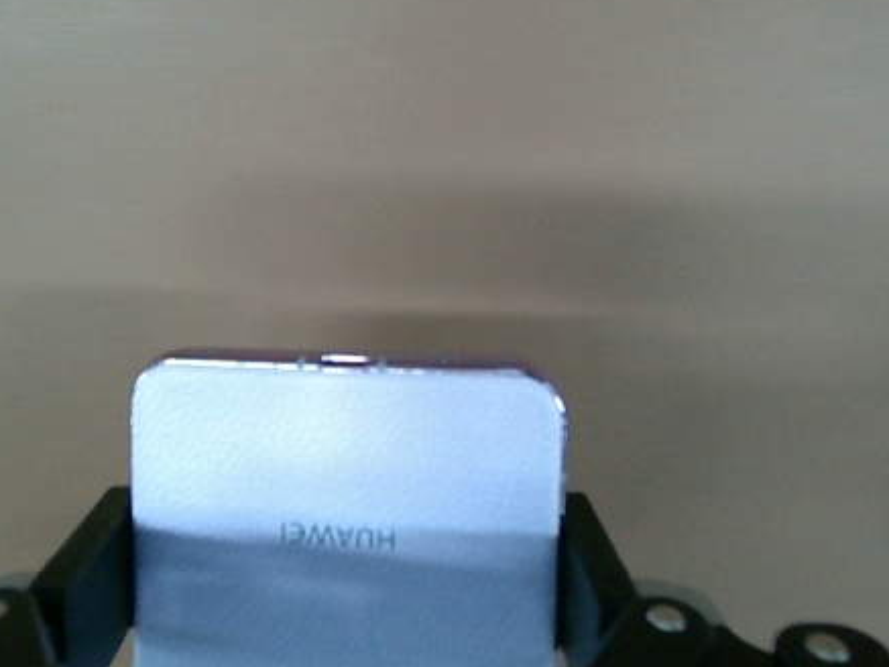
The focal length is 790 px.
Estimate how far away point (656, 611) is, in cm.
10.8
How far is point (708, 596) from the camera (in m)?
0.24
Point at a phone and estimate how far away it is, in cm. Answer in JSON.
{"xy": [346, 515], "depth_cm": 13.6}
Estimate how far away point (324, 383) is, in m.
0.14
